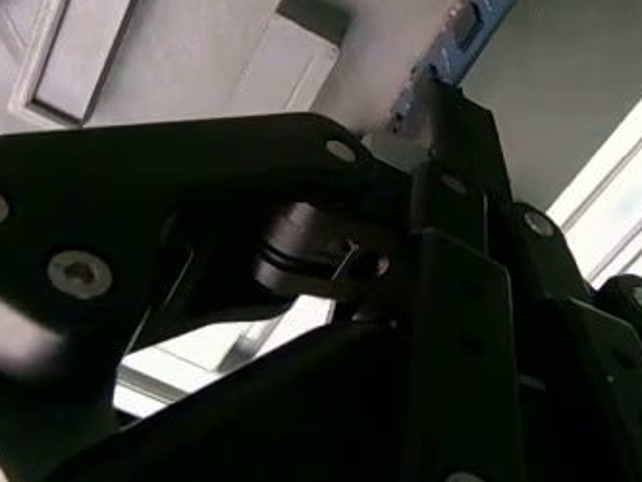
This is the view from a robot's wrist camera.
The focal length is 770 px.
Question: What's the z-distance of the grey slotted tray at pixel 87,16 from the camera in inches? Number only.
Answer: 7.0

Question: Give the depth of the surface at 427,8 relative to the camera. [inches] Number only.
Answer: 7.0

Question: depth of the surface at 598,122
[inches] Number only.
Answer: 7.4

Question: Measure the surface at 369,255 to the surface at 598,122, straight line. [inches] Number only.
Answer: 4.2

